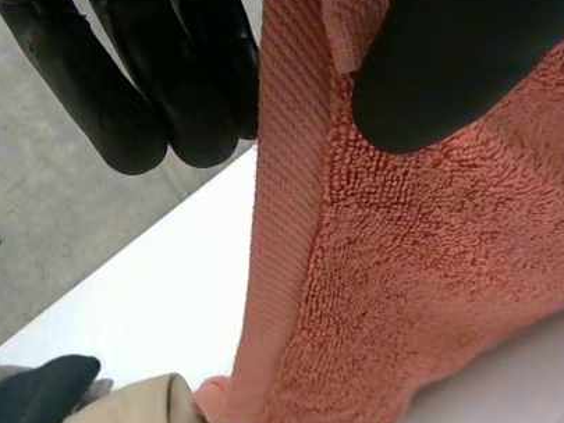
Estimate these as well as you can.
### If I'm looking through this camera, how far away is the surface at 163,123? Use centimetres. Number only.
12.6

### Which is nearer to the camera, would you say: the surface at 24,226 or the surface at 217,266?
surface at 217,266

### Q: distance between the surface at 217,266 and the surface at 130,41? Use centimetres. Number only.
42.2

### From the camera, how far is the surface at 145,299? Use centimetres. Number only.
55.7

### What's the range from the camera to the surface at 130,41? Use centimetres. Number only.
12.1

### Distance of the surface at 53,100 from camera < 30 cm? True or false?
False

